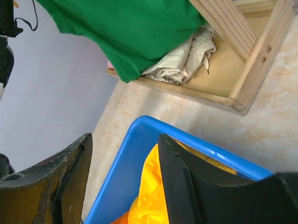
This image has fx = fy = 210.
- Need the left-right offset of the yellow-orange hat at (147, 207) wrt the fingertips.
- 3.0 centimetres right
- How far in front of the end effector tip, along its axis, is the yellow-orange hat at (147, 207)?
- 1.1 centimetres
